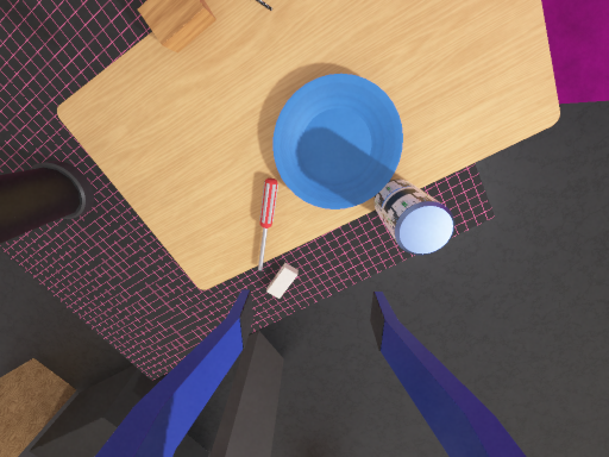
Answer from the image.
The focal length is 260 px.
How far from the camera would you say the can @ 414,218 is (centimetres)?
roughly 28.5 cm
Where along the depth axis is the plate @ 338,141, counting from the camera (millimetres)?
roughly 369 mm
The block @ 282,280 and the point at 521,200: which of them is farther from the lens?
the point at 521,200
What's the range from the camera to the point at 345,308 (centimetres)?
roughly 153.0 cm
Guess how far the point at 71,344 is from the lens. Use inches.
roughly 68.3 in
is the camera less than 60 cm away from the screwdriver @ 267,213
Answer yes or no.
yes
